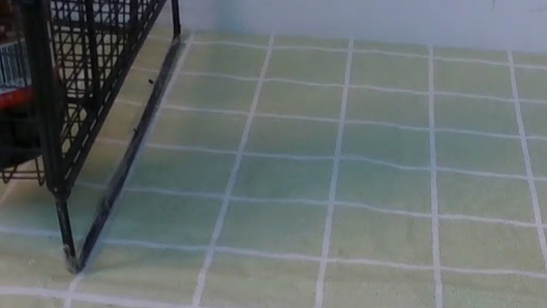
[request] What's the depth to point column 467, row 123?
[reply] Around 53.3 centimeters.
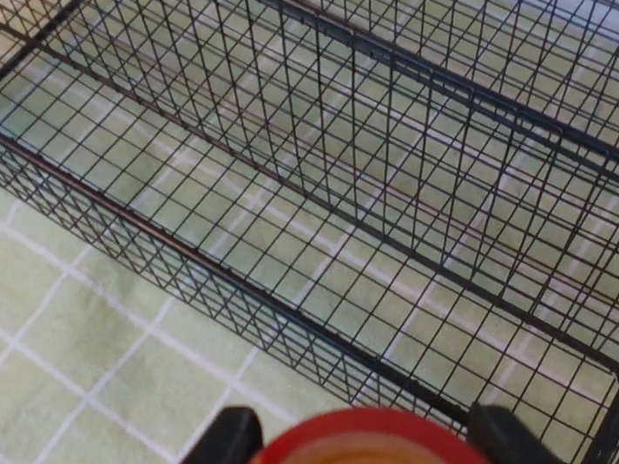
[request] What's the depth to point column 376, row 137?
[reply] Around 40.6 centimeters.
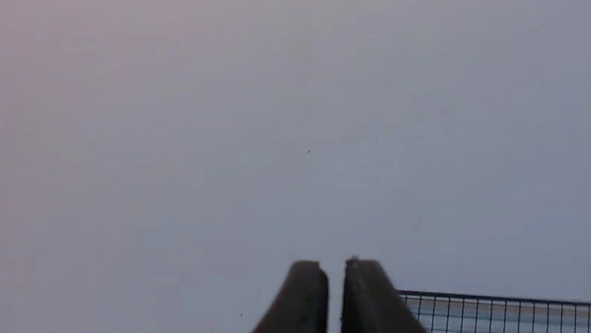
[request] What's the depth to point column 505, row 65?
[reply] Around 57.7 centimeters.
